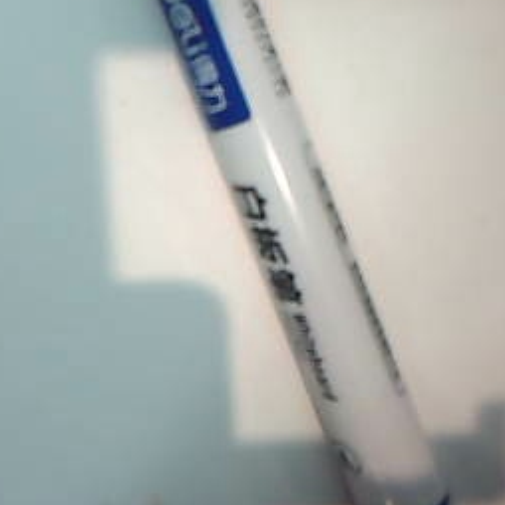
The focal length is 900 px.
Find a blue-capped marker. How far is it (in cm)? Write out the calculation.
Pixel: (245, 140)
Opposite edges: (215, 153), (302, 119)
Size in pixels = sqrt((302 - 215)^2 + (153 - 119)^2) = 93 px
Real size: about 1.5 cm
Distance = focal length * real size / size in pixels = 900 * 1.5 / 93 = 14.5 cm
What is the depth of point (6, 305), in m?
0.16
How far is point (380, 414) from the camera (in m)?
0.15
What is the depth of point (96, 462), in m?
0.16
